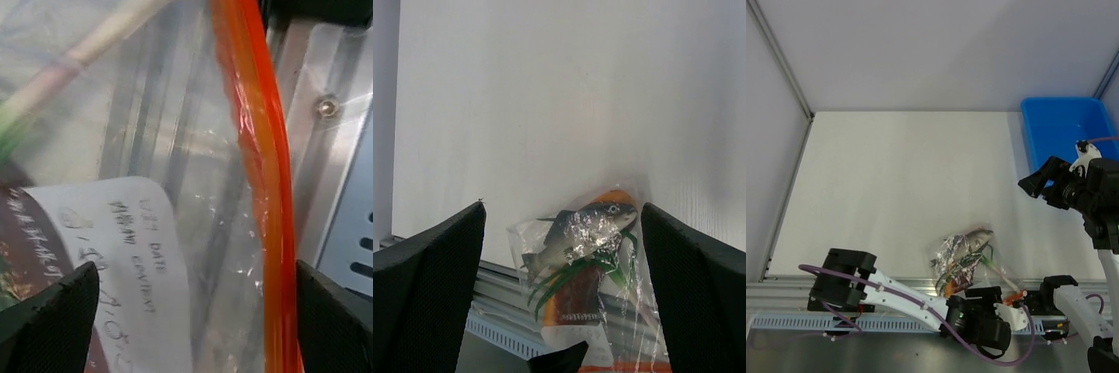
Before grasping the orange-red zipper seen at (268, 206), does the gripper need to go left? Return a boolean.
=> false
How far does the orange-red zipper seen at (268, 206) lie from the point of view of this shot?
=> 12.7 cm
